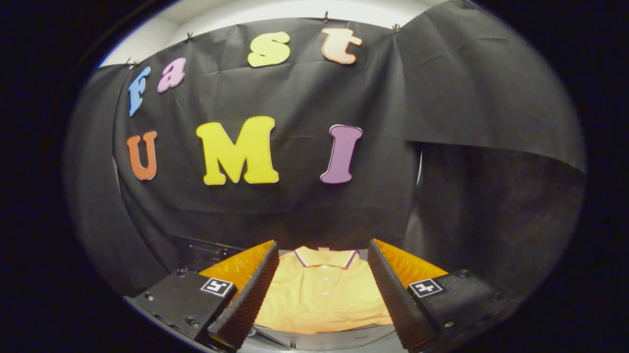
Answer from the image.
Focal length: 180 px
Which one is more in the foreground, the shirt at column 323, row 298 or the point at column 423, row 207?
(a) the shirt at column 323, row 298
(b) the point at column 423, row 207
a
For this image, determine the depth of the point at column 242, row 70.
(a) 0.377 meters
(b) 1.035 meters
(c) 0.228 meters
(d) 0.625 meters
d
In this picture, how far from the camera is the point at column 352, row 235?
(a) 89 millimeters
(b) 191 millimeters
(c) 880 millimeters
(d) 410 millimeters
c
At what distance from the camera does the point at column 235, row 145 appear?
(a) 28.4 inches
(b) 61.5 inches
a
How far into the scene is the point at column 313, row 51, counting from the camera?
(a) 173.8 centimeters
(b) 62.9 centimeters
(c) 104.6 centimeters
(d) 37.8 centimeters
b
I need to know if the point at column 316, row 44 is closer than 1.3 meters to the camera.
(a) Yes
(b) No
a
